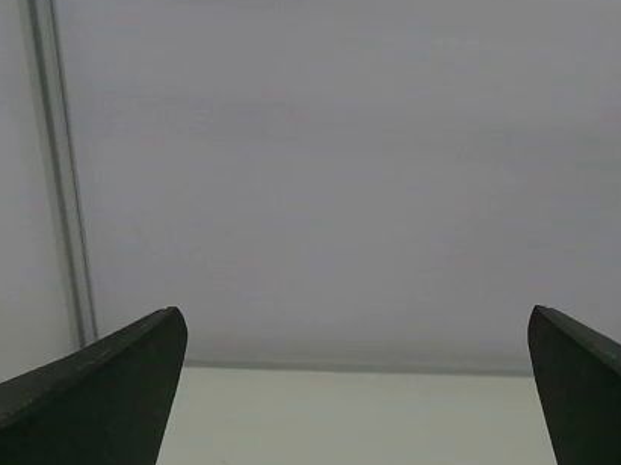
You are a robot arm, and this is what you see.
- Give the 3D distance separating the spot at pixel (399, 8) and the spot at pixel (33, 184). Reply in plain English.
- The distance separating the spot at pixel (399, 8) and the spot at pixel (33, 184) is roughly 19 inches.
- Range to the spot at pixel (20, 15)? Reply in plain English.
- Seen from the camera, the spot at pixel (20, 15) lies at a depth of 26 inches.
- Q: distance between the spot at pixel (597, 290) and the spot at pixel (393, 418)? Reply in plain English.
- From the spot at pixel (597, 290) to the spot at pixel (393, 418) it is 14 inches.
